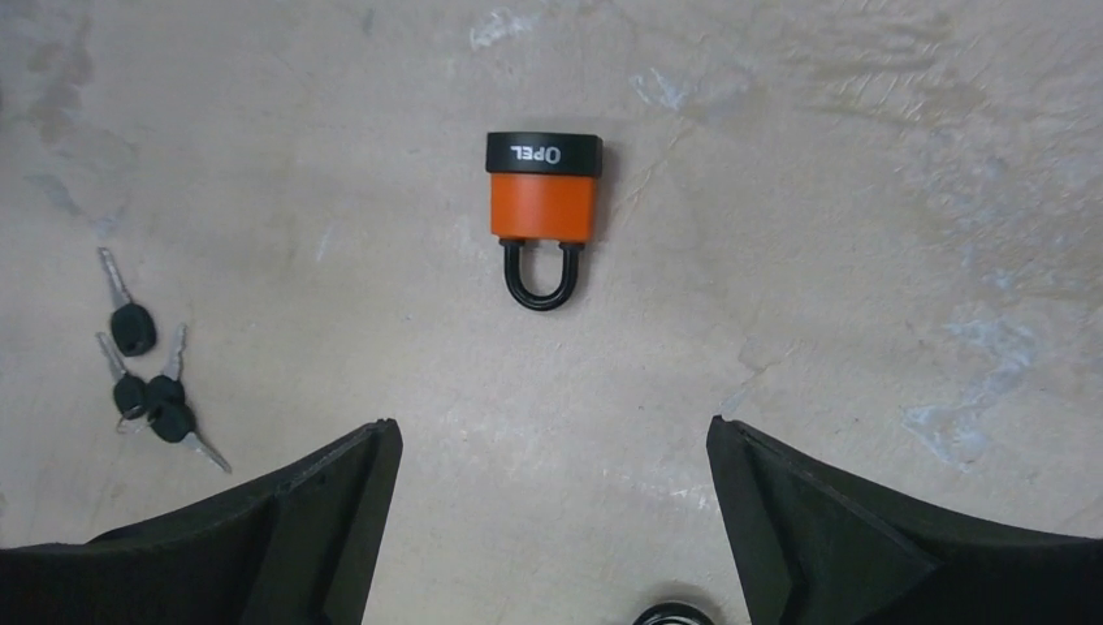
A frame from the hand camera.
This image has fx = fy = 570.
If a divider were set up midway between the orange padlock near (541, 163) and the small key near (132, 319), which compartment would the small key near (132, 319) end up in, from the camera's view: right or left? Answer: Left
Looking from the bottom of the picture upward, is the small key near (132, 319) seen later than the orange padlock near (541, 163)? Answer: No
